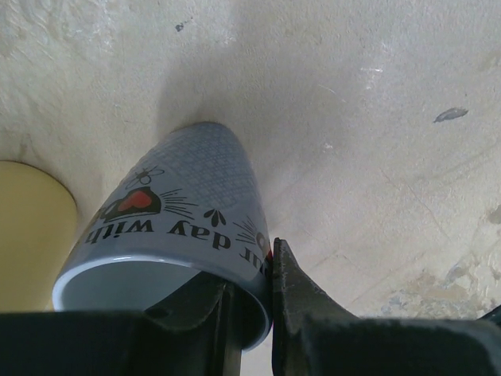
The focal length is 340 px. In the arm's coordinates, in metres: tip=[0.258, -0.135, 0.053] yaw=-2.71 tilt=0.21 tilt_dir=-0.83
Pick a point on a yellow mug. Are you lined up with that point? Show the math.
Yellow mug: at (4, 205)
Going straight down, the gripper lands at: (268, 181)
Offset right in the picture ≈ -0.116 m
Offset up in the picture ≈ 0.009 m (as if seen from straight overhead; perspective puts the point's pixel below the landing spot)
Picture right, in the arm's axes = (cos(yaw), sin(yaw)) = (cos(-2.71), sin(-2.71)) = (-0.908, -0.418)
Picture up, in the arm's axes = (-sin(yaw), cos(yaw)) = (0.418, -0.908)
Move = offset right · picture right + offset up · picture up = -0.116 · (-0.908, -0.418) + 0.009 · (0.418, -0.908) = (0.109, 0.040) m
Goal = tip + move = (0.258, -0.135) + (0.109, 0.040) = (0.367, -0.095) m
Distance to move = √(0.109² + 0.040²) = 0.116 m
Lined up (within 0.02 m)? 0.116 ≥ 0.02, so no
